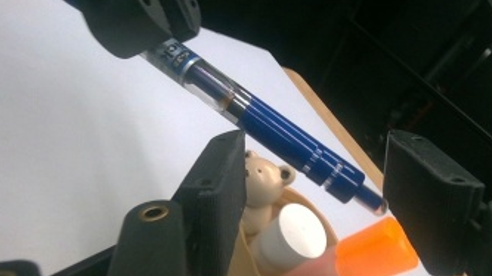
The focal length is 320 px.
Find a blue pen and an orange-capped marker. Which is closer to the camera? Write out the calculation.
Blue pen: at (240, 107), depth: about 10.2 cm
Orange-capped marker: at (374, 254), depth: about 14.2 cm
Compare the depths: 10.2 < 14.2
Closer to the camera: blue pen
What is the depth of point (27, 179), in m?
0.194
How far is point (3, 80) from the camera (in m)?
0.239
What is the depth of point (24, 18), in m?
0.307
